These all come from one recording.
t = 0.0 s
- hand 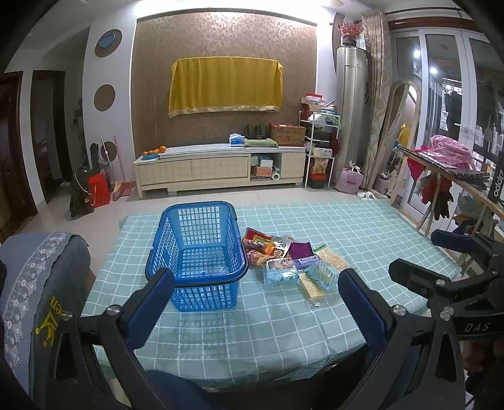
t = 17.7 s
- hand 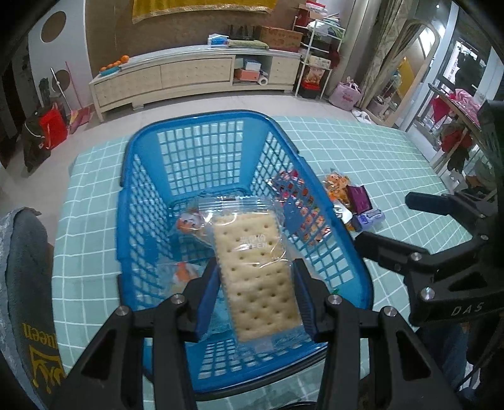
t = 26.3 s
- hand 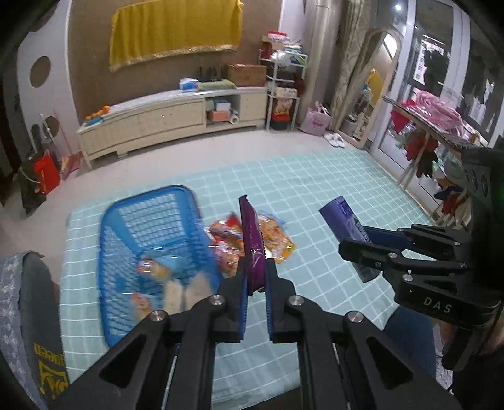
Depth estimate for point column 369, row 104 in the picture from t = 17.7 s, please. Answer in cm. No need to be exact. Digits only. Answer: 171
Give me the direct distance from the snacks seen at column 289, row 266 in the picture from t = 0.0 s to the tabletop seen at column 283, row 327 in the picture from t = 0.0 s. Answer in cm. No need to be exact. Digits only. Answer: 15
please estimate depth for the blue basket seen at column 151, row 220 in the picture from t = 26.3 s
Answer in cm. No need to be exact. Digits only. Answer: 33
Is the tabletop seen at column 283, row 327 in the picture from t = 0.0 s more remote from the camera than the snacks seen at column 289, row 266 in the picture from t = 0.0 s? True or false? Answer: False
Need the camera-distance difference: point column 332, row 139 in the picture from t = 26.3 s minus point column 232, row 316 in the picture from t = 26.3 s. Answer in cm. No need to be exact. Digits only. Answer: 169
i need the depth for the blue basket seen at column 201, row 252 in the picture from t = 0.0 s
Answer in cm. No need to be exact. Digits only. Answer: 52
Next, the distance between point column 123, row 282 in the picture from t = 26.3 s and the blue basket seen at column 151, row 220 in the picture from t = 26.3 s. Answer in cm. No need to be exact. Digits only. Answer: 13
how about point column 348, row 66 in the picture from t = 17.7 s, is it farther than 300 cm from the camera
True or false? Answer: False
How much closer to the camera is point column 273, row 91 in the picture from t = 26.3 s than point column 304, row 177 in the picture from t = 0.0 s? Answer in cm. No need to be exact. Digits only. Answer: 55
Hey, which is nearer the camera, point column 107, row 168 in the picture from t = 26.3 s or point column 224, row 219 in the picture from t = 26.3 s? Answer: point column 224, row 219 in the picture from t = 26.3 s
